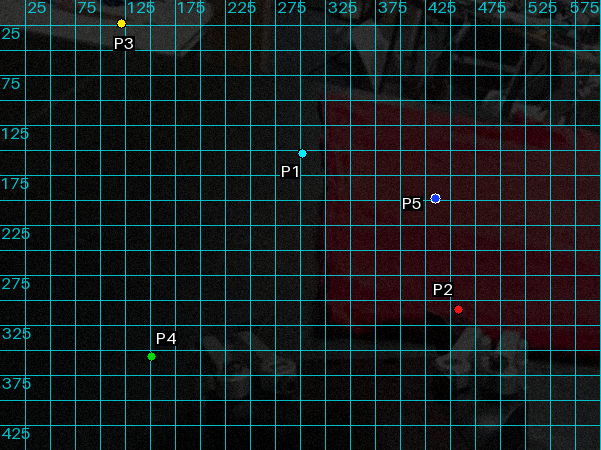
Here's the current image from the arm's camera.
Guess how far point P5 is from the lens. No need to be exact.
~38 cm
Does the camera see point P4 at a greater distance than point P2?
No
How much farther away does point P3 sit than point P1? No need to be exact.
~28 cm
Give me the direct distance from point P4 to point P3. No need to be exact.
~67 cm
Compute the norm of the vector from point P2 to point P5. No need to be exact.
~14 cm
